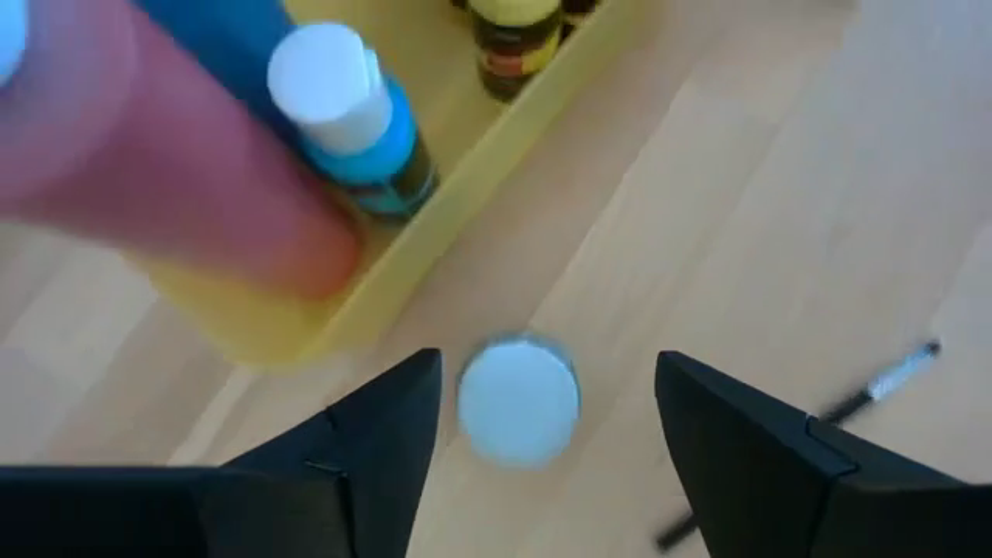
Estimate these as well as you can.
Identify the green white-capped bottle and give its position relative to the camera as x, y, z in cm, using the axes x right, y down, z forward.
(0.4, 2.6, 10.9)
